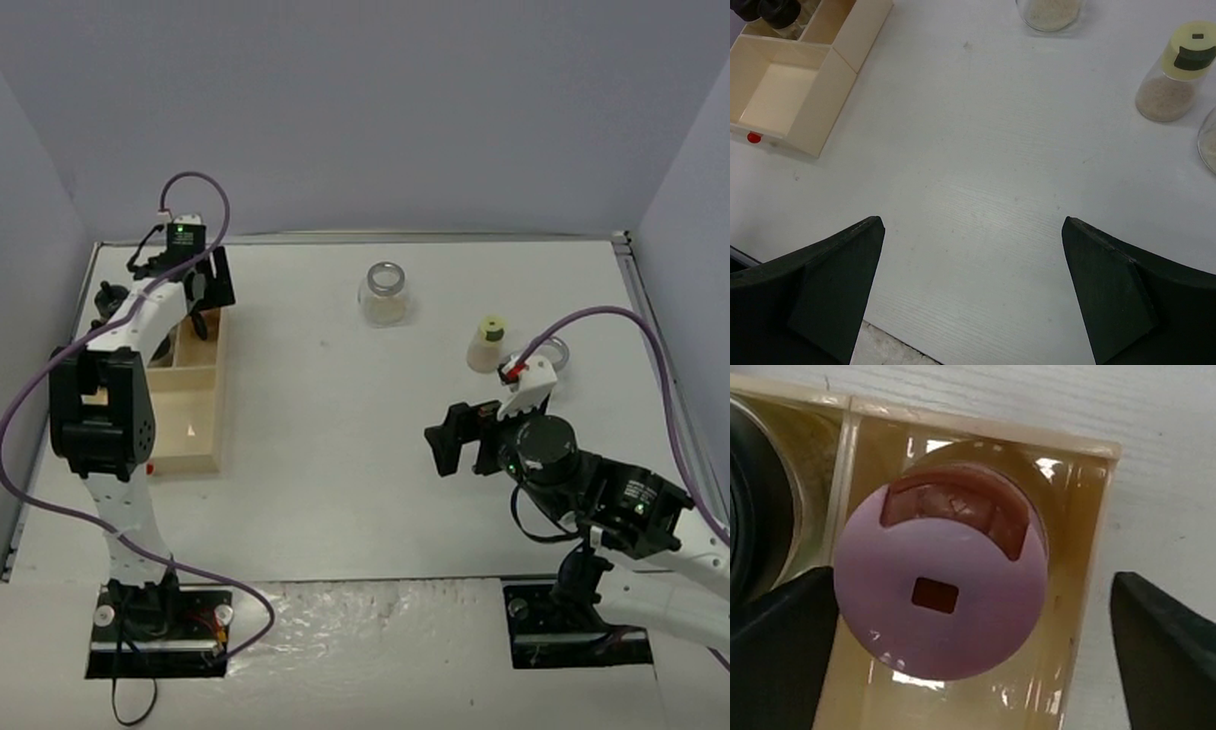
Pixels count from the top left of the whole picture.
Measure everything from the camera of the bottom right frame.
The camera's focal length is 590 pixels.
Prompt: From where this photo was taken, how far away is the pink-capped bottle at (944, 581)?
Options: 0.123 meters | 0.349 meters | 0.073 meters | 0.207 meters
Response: 0.123 meters

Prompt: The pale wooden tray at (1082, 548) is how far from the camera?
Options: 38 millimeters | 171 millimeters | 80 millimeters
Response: 171 millimeters

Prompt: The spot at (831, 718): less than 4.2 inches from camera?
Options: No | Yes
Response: No

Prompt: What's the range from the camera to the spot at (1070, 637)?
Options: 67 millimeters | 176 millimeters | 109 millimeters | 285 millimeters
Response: 176 millimeters

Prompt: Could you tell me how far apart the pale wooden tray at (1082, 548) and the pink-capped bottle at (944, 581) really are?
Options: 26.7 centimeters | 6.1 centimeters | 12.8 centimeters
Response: 6.1 centimeters

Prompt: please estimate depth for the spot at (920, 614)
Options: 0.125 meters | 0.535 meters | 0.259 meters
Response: 0.125 meters

